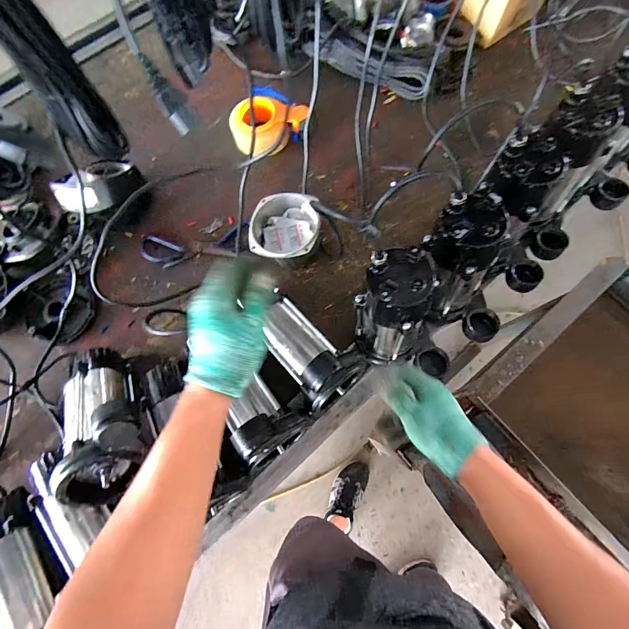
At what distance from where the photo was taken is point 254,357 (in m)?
0.336

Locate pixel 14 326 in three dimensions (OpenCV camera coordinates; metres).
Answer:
(-0.580, 0.023, 0.674)

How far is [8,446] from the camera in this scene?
0.612 m

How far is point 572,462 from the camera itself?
0.691 meters

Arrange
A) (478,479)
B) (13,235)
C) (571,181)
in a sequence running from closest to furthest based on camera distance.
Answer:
1. (478,479)
2. (571,181)
3. (13,235)

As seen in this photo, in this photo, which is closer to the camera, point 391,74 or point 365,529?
point 391,74

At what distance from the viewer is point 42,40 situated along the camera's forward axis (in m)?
0.306

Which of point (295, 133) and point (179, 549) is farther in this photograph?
point (295, 133)

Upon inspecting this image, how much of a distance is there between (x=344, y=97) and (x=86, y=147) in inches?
21.27

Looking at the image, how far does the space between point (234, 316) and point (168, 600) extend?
247mm

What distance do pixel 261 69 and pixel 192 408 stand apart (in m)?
0.897

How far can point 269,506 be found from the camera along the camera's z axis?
1251 millimetres

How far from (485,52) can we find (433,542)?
1462 mm

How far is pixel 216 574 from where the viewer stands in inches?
46.80

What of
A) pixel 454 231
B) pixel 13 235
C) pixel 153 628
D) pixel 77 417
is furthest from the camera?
pixel 13 235

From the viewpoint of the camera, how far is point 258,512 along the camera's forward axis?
1.249 meters

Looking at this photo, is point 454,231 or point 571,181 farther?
point 571,181

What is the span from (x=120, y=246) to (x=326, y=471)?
0.992 m

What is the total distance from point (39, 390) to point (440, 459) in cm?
68.0

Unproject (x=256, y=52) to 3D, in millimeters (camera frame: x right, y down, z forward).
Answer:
(-143, -641, 854)

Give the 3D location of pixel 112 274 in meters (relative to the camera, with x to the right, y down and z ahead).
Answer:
(-0.401, -0.080, 0.693)

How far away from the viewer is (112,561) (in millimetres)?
279

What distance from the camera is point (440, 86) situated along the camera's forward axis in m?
0.799
